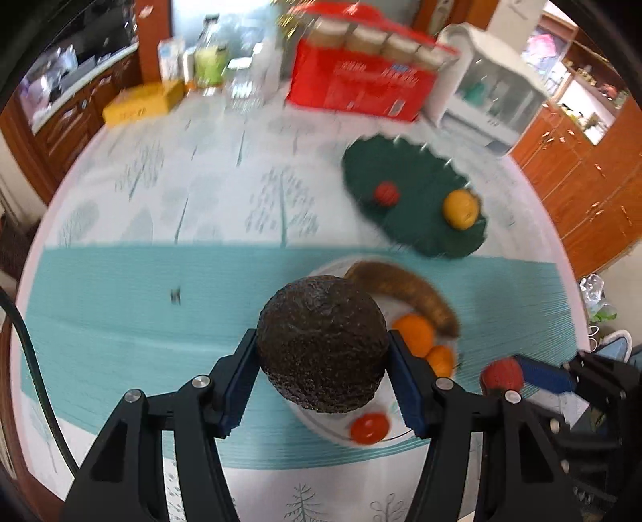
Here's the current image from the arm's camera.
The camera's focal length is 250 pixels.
How far is the dark avocado near x=321, y=341 away from the white plate near x=321, y=422 (centimeters)? Round it. -> 15 cm
How far from the camera would you say the dark avocado near x=321, y=341 is (centimeters)? Round it. -> 9 cm
Judging from the image, how far is point x=370, y=104 from point x=289, y=75 (centimeters)? Round it. -> 25 cm
Which is farther away in this picture, point x=186, y=186 or the white plate near x=321, y=422? -> point x=186, y=186
what is distance of point x=370, y=104 to the camera
Answer in centimeters. Round it. -> 40 cm
Who's farther from the camera here, point x=289, y=75 or point x=286, y=443? -> point x=289, y=75
distance from point x=454, y=274 to point x=186, y=186 (centimeters)? Round it. -> 37 cm
